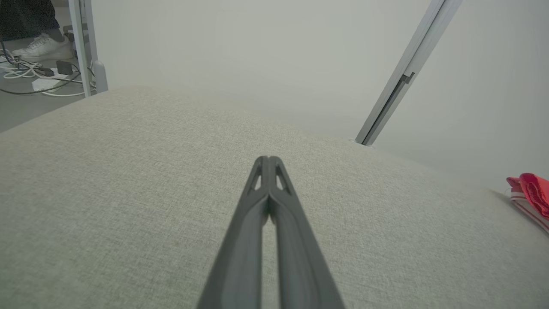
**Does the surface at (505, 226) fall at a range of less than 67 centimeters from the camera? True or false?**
true

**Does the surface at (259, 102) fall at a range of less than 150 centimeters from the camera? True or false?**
true

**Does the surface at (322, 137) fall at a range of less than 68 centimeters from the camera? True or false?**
true

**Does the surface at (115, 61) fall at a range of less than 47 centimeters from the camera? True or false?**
false

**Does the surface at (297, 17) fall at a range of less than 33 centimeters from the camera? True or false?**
false

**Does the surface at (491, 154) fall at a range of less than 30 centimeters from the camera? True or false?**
false

